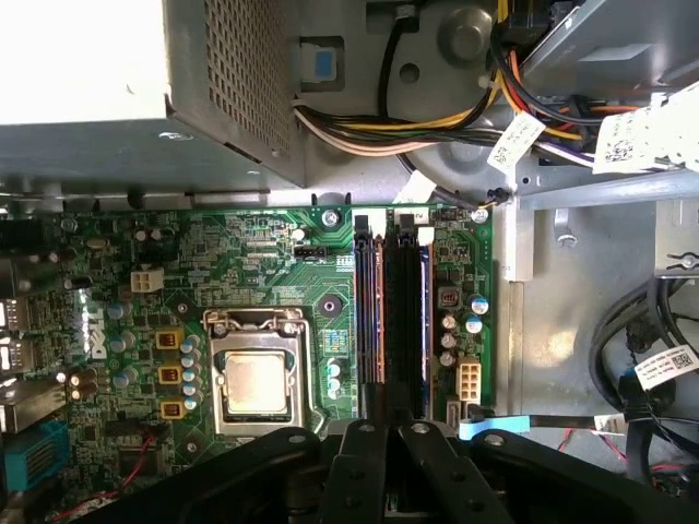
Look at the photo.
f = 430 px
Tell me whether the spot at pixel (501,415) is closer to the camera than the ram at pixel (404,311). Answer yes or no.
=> No.
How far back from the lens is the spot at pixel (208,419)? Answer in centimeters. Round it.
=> I'd say 22 centimeters.
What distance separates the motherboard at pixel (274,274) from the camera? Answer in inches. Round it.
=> About 8 inches.
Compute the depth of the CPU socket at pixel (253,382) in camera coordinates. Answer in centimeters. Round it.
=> It's 22 centimeters away.
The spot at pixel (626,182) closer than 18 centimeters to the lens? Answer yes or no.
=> Yes.
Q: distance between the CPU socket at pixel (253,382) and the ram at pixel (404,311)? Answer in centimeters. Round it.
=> 8 centimeters
